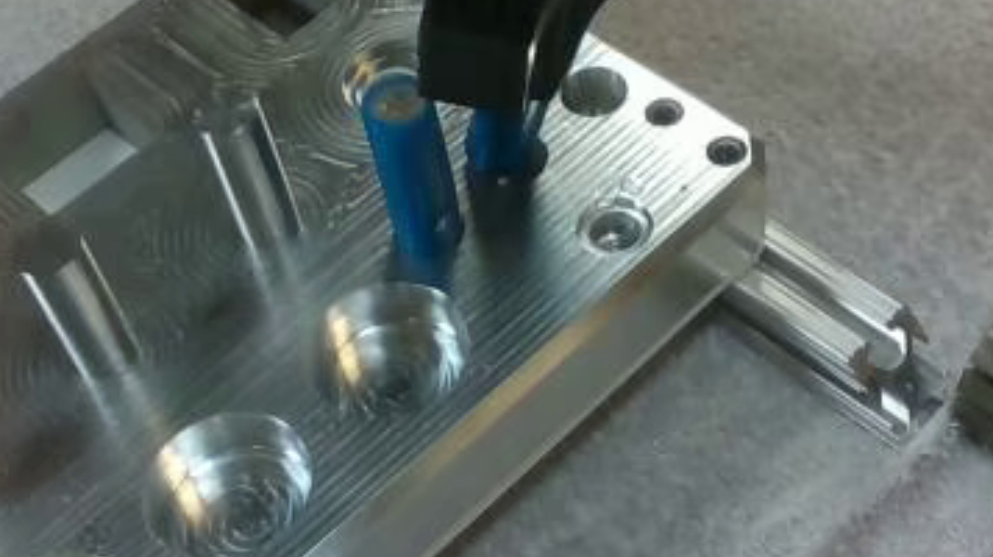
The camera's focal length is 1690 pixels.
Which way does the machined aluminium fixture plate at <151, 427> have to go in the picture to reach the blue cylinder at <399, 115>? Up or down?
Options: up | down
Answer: up
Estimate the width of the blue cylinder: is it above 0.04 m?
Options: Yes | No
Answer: No
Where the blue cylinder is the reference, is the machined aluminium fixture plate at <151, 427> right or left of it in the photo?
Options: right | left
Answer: left
